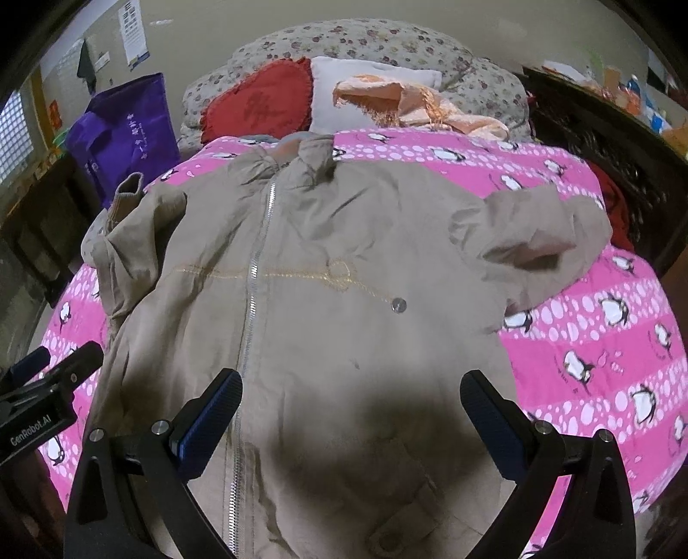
Which one's nearer, the zipped beige cotton jacket located at column 326, row 310 or the spot at pixel column 426, row 161? -> The zipped beige cotton jacket located at column 326, row 310
What's the camera's distance to the spot at pixel column 317, row 496 in cm? -> 15.1 cm
Is it the spot at pixel column 391, row 244 or the spot at pixel column 496, row 100 that's farther from the camera? -> The spot at pixel column 496, row 100
Which of these two is further from the camera: the spot at pixel column 370, row 156, the spot at pixel column 212, row 283? -> The spot at pixel column 370, row 156
I'd like the distance from the camera to the spot at pixel column 467, row 139. Report lengths in cm. -> 41.6 cm
Please estimate how far the spot at pixel column 467, row 139 lies from the zipped beige cotton jacket located at column 326, row 310. Report lengths in cm. -> 44.1 cm
